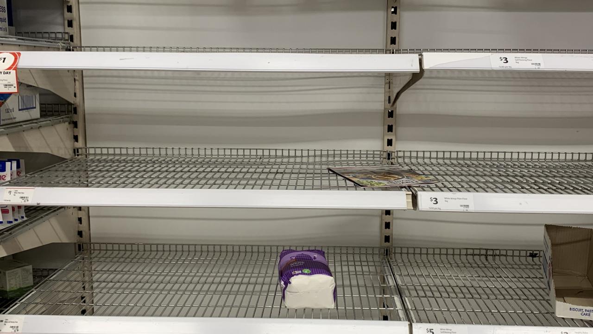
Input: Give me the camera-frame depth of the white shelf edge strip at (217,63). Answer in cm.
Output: About 155.8 cm.
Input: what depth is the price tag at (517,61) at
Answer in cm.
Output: The price tag at (517,61) sits about 154.2 cm away.
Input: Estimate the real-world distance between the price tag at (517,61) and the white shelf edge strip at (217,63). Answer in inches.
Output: I'd say 25.5 in.
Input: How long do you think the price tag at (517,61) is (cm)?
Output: Approximately 11.5 cm.
